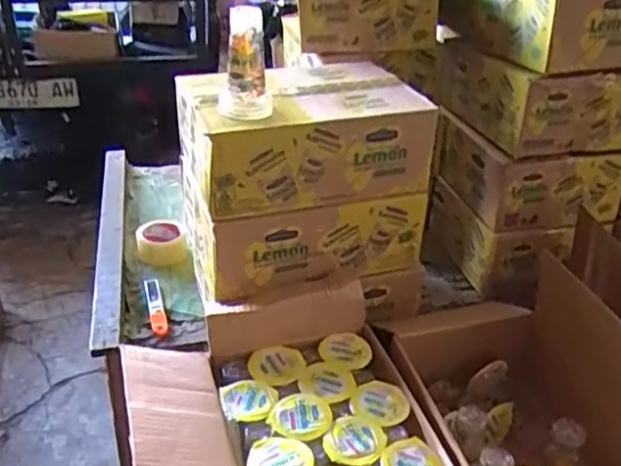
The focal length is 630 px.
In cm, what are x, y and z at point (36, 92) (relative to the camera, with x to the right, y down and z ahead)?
(-99.4, -51.0, 230.3)

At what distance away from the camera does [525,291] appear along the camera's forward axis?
114.1cm

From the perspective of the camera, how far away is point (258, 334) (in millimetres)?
897

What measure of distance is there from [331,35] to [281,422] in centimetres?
69.7

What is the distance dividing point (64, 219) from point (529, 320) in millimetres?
1945

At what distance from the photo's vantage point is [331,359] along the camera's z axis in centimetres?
86.6

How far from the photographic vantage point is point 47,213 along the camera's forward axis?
2.404 metres

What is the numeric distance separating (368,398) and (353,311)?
14.3 cm

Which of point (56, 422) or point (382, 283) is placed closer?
point (382, 283)

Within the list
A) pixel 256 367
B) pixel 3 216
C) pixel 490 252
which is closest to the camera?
pixel 256 367

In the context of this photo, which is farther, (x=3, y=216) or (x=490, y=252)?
(x=3, y=216)

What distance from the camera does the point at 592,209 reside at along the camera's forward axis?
109.6 cm

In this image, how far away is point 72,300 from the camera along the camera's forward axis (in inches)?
82.46

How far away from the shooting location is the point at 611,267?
1.009 m

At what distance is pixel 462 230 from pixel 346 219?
41.8cm

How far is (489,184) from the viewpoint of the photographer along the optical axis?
109.0 centimetres

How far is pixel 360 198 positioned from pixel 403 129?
4.50 inches

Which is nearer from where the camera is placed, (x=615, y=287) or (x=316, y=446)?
(x=316, y=446)

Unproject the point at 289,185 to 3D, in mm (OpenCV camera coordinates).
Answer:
(-28, -64, 850)

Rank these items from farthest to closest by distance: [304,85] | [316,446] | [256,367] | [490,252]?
[490,252], [304,85], [256,367], [316,446]

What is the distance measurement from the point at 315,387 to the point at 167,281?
17.17 inches

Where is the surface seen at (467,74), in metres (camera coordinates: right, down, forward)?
(0.301, -0.303, 1.213)

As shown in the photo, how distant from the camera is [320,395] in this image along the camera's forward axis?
811 mm
